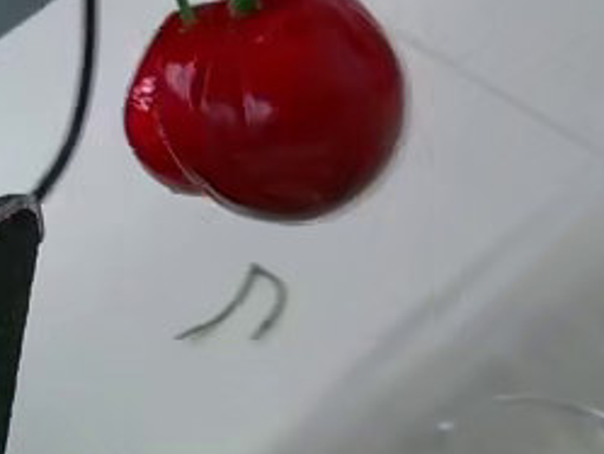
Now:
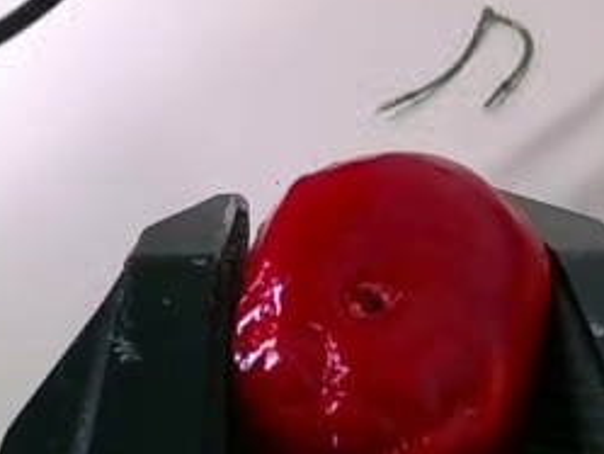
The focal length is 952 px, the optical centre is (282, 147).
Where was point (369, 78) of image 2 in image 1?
[166, 311]
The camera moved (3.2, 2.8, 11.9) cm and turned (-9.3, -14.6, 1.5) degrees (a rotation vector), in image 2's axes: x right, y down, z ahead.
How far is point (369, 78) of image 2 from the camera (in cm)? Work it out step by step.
Same point in image 1: (166, 311)
Lens distortion: small
Without the rotation = (166, 311) rotated by (9.3, 14.6, -1.5) degrees = (413, 154)
Parallax in y = 154 - 78 = 76 px
Pixels from centre = 154 - 147 = 7 px
Depth = (focal length · move down - pixels from centre · move ahead) / parallax = (952 · 2.8 - 7 · 11.9) / 76 = (2665.6 - 83.3) / 76 = 2582.3 / 76 = 34.0 cm
